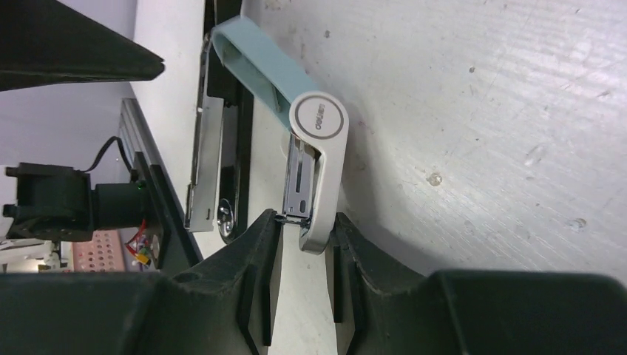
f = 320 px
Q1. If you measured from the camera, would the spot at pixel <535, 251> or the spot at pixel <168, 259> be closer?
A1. the spot at pixel <535, 251>

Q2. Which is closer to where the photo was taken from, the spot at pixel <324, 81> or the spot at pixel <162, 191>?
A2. the spot at pixel <324, 81>

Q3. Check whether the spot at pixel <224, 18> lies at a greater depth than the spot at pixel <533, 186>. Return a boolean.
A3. true

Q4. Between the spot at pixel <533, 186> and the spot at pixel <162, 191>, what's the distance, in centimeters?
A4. approximately 39.9 cm

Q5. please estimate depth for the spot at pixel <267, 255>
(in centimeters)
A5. approximately 9.6 cm

